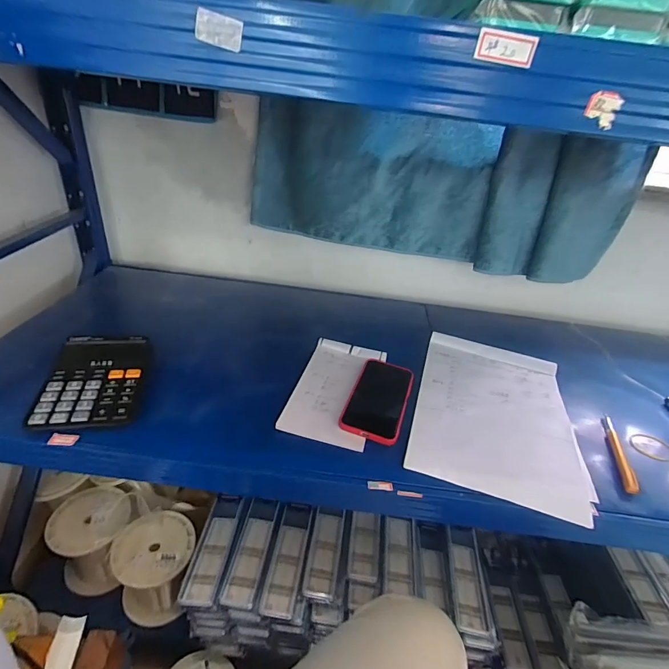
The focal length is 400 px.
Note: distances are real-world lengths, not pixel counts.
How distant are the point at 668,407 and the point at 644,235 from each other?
615 mm

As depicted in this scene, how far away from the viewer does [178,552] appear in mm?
712

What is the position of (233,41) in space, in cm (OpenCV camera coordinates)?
(-6.3, -18.1, 24.5)

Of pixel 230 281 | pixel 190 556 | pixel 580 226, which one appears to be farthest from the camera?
pixel 230 281

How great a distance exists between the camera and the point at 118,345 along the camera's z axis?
577 millimetres

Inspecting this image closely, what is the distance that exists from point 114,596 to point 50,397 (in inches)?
19.42

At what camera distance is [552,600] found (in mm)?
831

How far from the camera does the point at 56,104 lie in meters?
0.712

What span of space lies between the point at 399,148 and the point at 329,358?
1.362 feet

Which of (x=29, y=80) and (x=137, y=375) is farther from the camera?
(x=29, y=80)

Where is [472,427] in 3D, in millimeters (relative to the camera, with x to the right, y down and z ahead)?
(198, 133, 568)

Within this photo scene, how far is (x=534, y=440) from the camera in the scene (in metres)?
0.547

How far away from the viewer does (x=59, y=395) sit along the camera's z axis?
0.499m

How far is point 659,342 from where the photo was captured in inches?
33.42

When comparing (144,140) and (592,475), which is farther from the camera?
(144,140)

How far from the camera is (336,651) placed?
49.3 cm

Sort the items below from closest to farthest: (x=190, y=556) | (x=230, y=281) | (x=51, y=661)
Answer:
1. (x=51, y=661)
2. (x=190, y=556)
3. (x=230, y=281)

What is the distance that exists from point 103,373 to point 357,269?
60.5 centimetres

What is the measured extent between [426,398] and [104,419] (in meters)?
0.433

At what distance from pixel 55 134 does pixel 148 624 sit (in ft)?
3.065

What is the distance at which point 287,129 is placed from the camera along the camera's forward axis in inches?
29.55

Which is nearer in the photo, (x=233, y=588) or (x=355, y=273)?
(x=233, y=588)

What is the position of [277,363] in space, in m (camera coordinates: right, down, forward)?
(-0.091, 0.047, 0.630)
